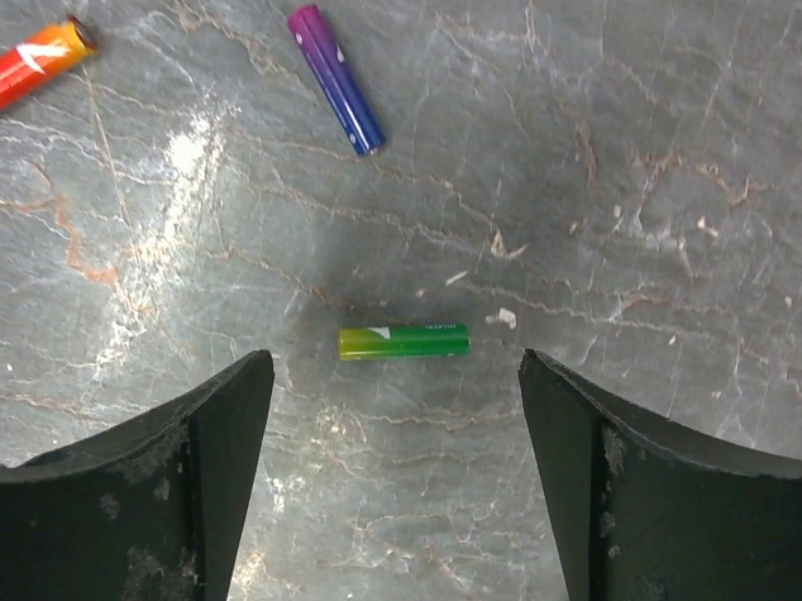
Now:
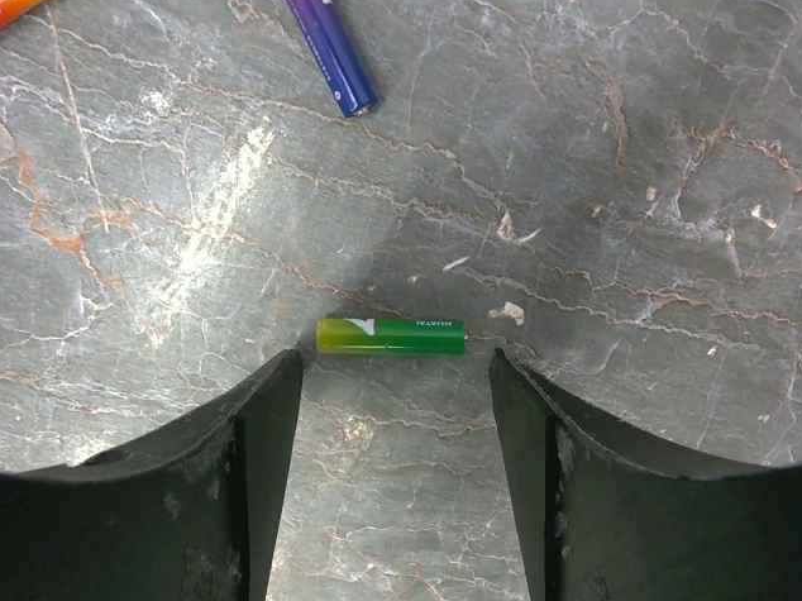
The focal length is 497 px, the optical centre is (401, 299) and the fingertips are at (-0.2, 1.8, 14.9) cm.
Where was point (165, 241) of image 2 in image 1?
[195, 270]
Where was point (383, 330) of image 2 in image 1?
[398, 337]
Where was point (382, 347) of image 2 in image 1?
[397, 352]
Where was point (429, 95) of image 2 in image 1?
[429, 134]
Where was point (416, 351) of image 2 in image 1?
[427, 353]
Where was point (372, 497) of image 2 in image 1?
[389, 489]
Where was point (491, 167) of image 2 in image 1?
[483, 194]
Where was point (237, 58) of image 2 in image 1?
[259, 107]
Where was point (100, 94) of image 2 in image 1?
[133, 141]
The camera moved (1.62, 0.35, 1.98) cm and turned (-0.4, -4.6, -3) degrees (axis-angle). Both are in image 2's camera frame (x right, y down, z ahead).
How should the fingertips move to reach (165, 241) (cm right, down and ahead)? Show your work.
Same point in image 1: (195, 270)
Lens distortion: small
Without the rotation = (195, 270) rotated by (0.4, 4.6, 3) degrees = (242, 258)
Shift in x = 242 - 165 = 77 px
Pixels from centre = 242 - 401 = -159 px
Depth = (focal length * move right - pixels from centre * move ahead) / shift = (497 * 1.62 - (-159) * 1.98) / 77 = (805.14 - (-314.82)) / 77 = 1119.96 / 77 = 14.5 cm
Right of the camera = (x - centre x) * depth / focal length = (165 - 401) * 14.5 / 497 = -6.9 cm
Down from the camera = (y - centre y) * depth / focal length = (241 - 299) * 14.5 / 497 = -1.7 cm
Offset = (right, down, depth) - fingertips = (-6.9, -1.7, 14.5) - (-0.2, 1.8, 14.9) = (-6.7, -3.5, -0.4) cm
Would the fingertips close on that exact spot? no
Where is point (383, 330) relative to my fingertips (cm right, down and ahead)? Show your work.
Same point in image 1: (398, 337)
Lens distortion: small
Without the rotation = (398, 337) rotated by (0.4, 4.6, 3) degrees = (436, 334)
Shift in x = 436 - 383 = 53 px
Pixels from centre = 436 - 401 = 35 px
Depth = (focal length * move right - pixels from centre * move ahead) / shift = (497 * 1.62 - 35 * 1.98) / 53 = (805.14 - 69.3) / 53 = 735.84 / 53 = 13.9 cm
Right of the camera = (x - centre x) * depth / focal length = (383 - 401) * 13.9 / 497 = -0.5 cm
Down from the camera = (y - centre y) * depth / focal length = (330 - 299) * 13.9 / 497 = 0.9 cm
Offset = (right, down, depth) - fingertips = (-0.5, 0.9, 13.9) - (-0.2, 1.8, 14.9) = (-0.3, -0.9, -1.0) cm
Would the fingertips close on that exact spot? maybe
